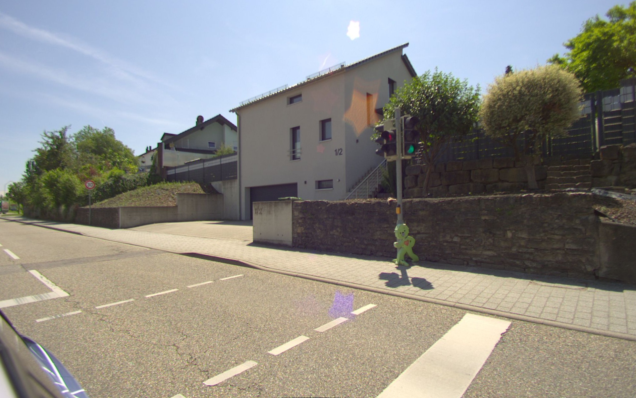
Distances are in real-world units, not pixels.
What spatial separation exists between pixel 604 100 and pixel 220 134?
41.2m

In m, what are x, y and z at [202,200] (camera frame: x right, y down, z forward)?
(-7.57, 0.18, 22.69)

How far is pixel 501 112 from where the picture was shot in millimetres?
8122

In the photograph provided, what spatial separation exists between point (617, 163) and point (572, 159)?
42.9 inches

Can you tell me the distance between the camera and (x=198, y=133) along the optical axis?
43211 millimetres

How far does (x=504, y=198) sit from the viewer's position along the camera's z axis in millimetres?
6162

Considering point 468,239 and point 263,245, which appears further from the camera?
point 263,245

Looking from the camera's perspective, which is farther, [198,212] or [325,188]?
[198,212]

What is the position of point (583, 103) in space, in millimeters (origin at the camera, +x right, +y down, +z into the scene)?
(6248, -2125, 7644)

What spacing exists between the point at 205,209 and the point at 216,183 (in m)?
2.48

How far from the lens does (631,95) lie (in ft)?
28.9

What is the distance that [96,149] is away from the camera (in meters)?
51.6

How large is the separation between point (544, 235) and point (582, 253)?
560 mm

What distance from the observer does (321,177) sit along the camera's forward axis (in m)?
17.2

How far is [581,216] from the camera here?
212 inches

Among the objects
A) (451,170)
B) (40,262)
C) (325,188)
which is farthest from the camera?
(325,188)

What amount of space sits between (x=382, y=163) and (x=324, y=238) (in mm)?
7921

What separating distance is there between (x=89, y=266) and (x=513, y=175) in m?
12.2

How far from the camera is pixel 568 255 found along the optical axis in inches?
216

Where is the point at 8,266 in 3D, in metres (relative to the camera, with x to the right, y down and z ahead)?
(-7.83, 1.70, 8.48)

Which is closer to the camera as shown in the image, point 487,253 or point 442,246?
point 487,253

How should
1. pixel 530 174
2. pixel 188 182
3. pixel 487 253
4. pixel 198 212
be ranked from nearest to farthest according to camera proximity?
1. pixel 487 253
2. pixel 530 174
3. pixel 198 212
4. pixel 188 182

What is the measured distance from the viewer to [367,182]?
14.7m
